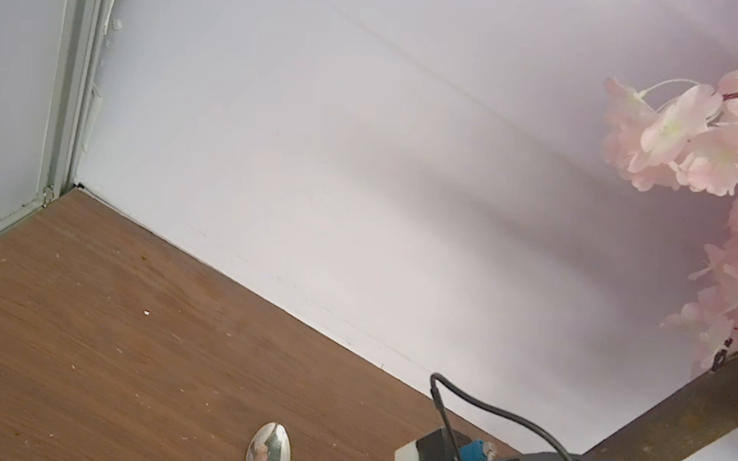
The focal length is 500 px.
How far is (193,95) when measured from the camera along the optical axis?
1.955 ft

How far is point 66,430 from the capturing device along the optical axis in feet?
1.139

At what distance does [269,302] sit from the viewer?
0.667 meters

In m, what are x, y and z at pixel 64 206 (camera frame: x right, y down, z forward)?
(-0.362, -0.030, 0.564)

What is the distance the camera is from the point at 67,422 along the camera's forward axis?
0.353 metres

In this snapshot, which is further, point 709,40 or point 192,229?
point 192,229

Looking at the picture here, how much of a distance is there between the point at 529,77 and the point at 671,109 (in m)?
0.262

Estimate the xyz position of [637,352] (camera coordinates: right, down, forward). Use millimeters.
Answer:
(330, 150, 679)

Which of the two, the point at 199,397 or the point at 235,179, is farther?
the point at 235,179

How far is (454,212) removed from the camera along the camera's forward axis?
0.631m

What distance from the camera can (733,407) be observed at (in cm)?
47.6

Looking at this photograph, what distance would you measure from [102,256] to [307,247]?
9.73 inches

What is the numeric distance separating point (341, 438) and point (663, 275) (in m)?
0.412

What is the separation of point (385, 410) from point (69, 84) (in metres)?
0.525

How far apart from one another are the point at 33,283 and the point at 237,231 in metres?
0.254

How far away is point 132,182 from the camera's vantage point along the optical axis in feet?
2.058

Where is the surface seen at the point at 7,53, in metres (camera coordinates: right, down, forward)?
(-0.335, -0.154, 0.456)

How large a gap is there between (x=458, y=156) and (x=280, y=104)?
206mm

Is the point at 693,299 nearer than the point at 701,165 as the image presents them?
No

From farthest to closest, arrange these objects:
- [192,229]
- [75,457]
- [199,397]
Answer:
[192,229]
[199,397]
[75,457]

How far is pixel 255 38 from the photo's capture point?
576mm

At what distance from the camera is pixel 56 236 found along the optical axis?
520 mm

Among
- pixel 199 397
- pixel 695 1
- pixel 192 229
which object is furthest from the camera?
pixel 192 229
